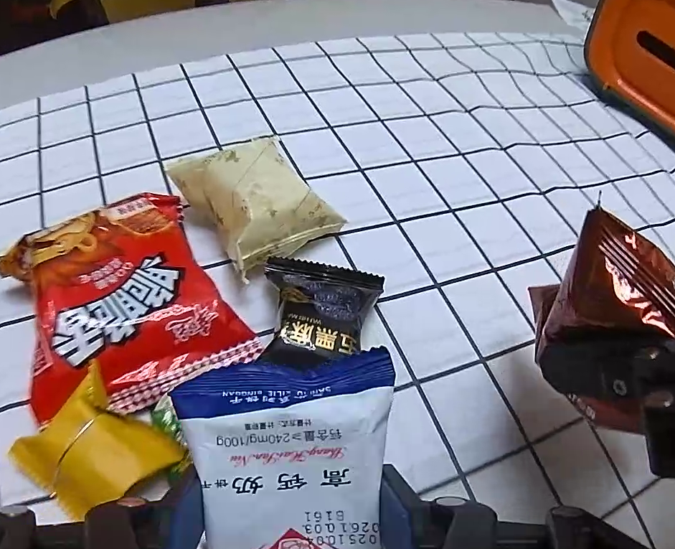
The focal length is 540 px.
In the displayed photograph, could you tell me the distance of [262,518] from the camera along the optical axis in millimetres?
136

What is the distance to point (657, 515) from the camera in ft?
0.69

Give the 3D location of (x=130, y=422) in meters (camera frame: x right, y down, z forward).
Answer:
(-0.080, 0.056, 0.191)

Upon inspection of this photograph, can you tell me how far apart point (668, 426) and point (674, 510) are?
16.8 centimetres

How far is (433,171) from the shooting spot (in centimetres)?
34.2

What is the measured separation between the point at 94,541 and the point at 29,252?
184mm

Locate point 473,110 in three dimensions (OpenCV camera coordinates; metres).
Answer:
(0.107, -0.131, 0.402)

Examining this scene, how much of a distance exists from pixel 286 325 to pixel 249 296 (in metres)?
0.05

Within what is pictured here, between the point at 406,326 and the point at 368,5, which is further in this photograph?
the point at 368,5

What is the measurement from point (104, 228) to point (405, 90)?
0.872 ft

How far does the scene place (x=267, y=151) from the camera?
0.27m

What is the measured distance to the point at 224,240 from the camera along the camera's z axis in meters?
0.26

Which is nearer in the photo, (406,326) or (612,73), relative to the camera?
(406,326)

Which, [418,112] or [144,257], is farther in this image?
[418,112]

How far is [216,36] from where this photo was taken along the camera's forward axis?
1.428 ft

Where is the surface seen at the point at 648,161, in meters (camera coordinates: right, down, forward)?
(0.269, -0.105, 0.403)

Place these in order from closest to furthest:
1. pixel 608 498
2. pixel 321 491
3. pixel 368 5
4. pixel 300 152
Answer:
pixel 321 491
pixel 608 498
pixel 300 152
pixel 368 5

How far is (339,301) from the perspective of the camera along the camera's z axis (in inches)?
9.03

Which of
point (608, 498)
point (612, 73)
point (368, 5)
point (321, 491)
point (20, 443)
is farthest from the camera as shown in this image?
point (368, 5)

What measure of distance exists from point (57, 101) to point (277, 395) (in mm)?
336

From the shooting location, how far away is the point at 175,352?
216mm

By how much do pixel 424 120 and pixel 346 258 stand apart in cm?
15.5

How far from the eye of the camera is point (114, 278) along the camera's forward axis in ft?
0.73
